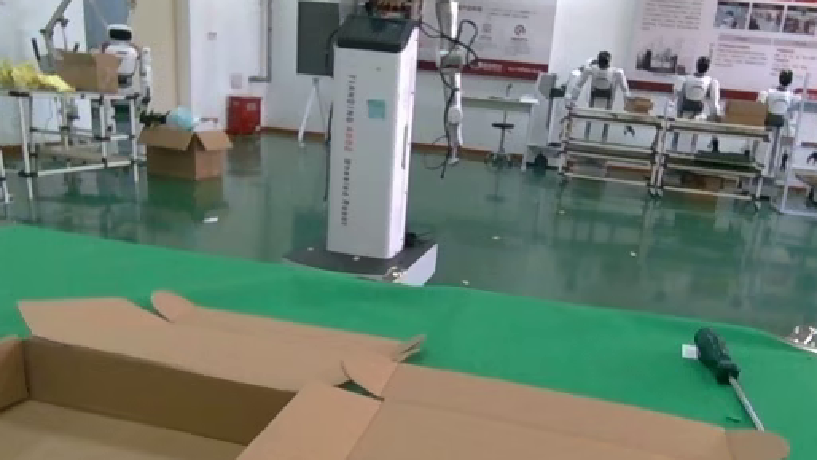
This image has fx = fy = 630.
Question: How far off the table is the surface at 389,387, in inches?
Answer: Around 2.1 inches.

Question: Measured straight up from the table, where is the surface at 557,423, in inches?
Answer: Around 2.2 inches.

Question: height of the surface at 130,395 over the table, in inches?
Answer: Around 0.6 inches.

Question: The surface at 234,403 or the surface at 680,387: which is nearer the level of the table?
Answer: The surface at 680,387.

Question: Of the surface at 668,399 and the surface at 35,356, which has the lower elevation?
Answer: The surface at 668,399.

